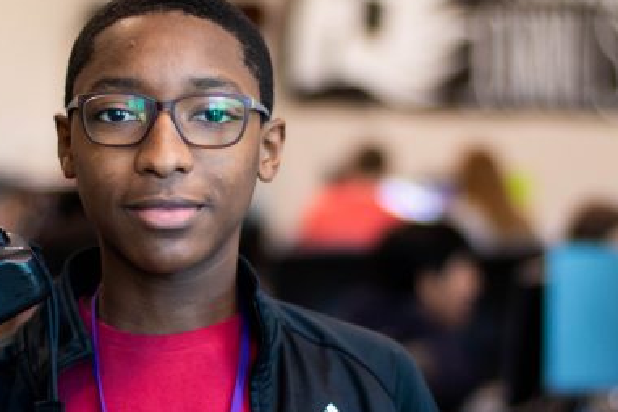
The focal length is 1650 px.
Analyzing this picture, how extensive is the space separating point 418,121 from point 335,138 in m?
0.43

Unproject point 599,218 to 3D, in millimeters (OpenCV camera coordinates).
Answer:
(1004, 45, 5705)

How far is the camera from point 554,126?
7823 mm

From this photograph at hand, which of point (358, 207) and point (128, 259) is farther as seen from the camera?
point (358, 207)

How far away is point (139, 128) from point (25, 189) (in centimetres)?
434

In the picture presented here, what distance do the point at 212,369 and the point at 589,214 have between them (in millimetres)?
4471

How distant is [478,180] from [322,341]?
224 inches

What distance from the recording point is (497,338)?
478 cm

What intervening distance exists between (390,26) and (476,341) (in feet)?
11.8

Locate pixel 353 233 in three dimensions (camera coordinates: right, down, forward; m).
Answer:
(0.18, 0.11, 6.70)

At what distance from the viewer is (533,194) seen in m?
7.81

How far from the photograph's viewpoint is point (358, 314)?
4.25m

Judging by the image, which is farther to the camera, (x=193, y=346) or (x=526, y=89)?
(x=526, y=89)

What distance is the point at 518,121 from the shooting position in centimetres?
790

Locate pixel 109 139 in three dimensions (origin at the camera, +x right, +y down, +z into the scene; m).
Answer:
(-0.16, -0.05, 1.33)

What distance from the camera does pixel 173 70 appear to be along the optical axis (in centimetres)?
133

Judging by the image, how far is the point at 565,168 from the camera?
306 inches

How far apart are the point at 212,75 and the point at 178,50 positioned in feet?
0.11

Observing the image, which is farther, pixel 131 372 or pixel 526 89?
pixel 526 89

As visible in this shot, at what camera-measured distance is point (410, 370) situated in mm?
1469

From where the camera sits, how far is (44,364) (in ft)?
4.48
